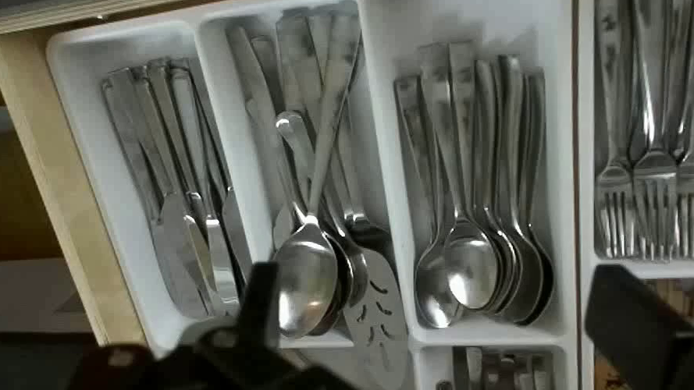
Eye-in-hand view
[request] Estimate how far from the lens the spot at column 621, row 99 is.
[A] 585 millimetres
[B] 388 millimetres
[C] 884 millimetres
[reply] B
[request] Estimate how far from the lens the spot at column 573, row 251 is.
[A] 216 millimetres
[B] 411 millimetres
[C] 60 millimetres
[D] 114 millimetres
[reply] B
[request] I want to know how far the spot at column 573, row 251 is from the spot at column 103, row 30.
[A] 181 millimetres
[B] 379 millimetres
[C] 792 millimetres
[D] 87 millimetres
[reply] B
[request] distance camera the spot at column 693, row 37
[A] 369 millimetres
[B] 1432 millimetres
[C] 727 millimetres
[reply] A
